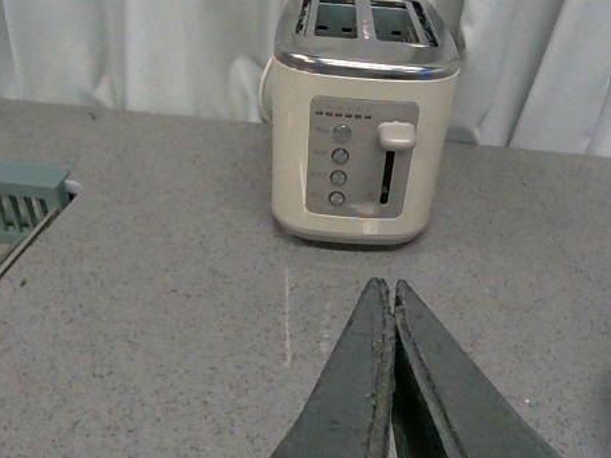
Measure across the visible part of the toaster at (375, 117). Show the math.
Actual span ≈ 14.6 cm
Edge pixels: (272, 110), (448, 123)
Span in pixels = √((448 - 272)² + (123 - 110)²) = 176 px
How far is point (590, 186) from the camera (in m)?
0.64
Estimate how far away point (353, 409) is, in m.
0.07
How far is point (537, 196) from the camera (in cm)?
61.6
